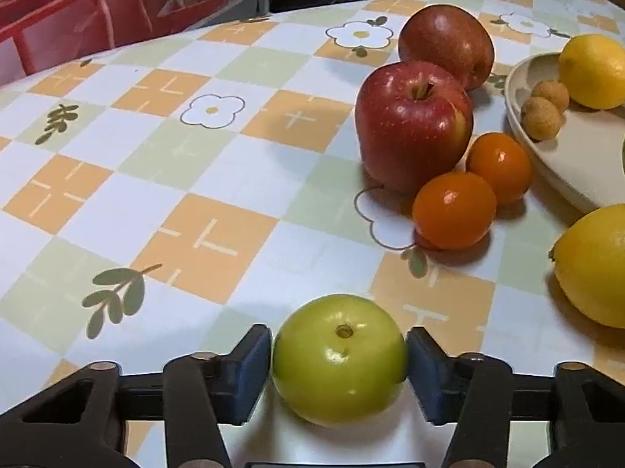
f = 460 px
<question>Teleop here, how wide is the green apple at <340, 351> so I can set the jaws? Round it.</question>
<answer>0.04 meters</answer>
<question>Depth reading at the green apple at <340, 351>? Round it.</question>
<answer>0.13 meters</answer>
